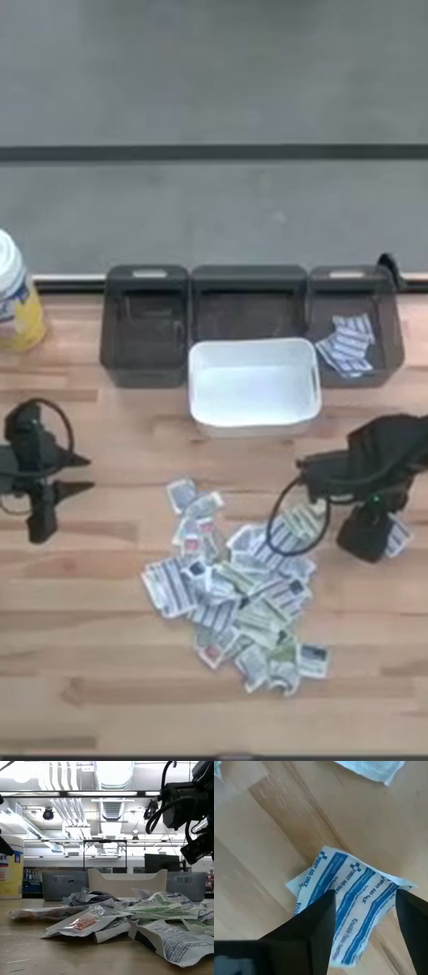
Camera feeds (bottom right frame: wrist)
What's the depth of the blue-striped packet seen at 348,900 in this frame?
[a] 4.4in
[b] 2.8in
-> a
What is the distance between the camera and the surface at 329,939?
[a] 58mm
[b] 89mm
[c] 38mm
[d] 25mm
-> b
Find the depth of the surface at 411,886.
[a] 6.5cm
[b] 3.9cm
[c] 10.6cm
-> c
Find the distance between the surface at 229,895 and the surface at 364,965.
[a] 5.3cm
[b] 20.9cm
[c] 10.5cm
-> c
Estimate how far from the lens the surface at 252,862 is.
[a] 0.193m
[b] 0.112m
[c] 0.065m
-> b
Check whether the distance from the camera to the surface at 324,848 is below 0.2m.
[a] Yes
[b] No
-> a
